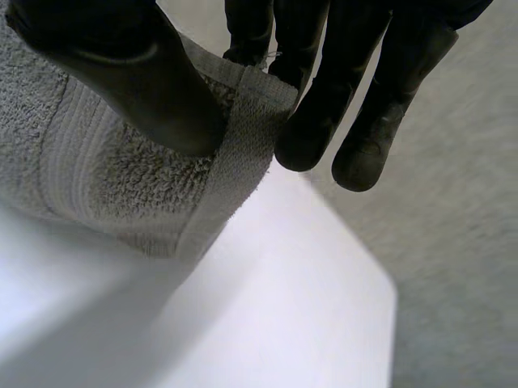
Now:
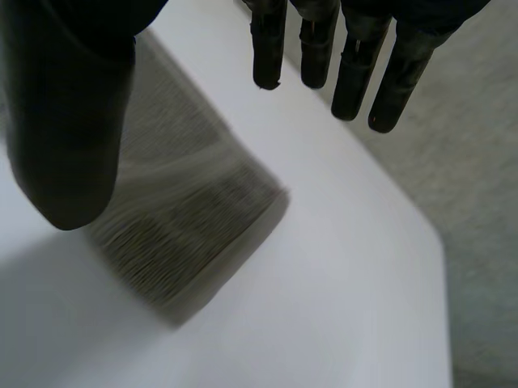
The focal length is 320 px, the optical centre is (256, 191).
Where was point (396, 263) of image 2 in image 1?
[345, 303]
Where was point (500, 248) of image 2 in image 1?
[446, 298]
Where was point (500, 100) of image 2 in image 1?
[435, 171]
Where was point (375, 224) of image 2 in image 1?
[329, 269]
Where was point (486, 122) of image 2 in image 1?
[426, 188]
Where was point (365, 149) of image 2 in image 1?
[330, 205]
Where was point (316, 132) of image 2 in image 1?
[285, 189]
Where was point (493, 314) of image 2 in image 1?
[445, 361]
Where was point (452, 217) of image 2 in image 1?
[404, 268]
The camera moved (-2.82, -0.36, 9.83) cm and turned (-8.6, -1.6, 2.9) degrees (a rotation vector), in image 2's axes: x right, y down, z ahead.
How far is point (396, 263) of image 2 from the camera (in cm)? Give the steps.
Match in image 1: (345, 303)
Lens distortion: small
Without the rotation = (345, 303) rotated by (8.6, 1.6, -2.9) degrees = (355, 247)
Parallax in x = 355 − 396 = -41 px
Pixels from centre = 355 − 256 = 99 px
Depth = (focal length × move right − pixels from centre × move ahead) / parallax = (320 × (-2.82) − 99 × 9.83) / (-41) = (-902.4 − 973.17) / (-41) = -1875.57 / (-41) = 45.7 cm
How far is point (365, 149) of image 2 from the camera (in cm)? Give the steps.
Match in image 1: (330, 205)
Lens distortion: small
Without the rotation = (330, 205) rotated by (8.6, 1.6, -2.9) degrees = (339, 153)
Parallax in x = 339 − 365 = -26 px
Pixels from centre = 339 − 256 = 83 px
Depth = (focal length × move right − pixels from centre × move ahead) / parallax = (320 × (-2.82) − 83 × 9.83) / (-26) = (-902.4 − 815.89) / (-26) = -1718.29 / (-26) = 66.1 cm
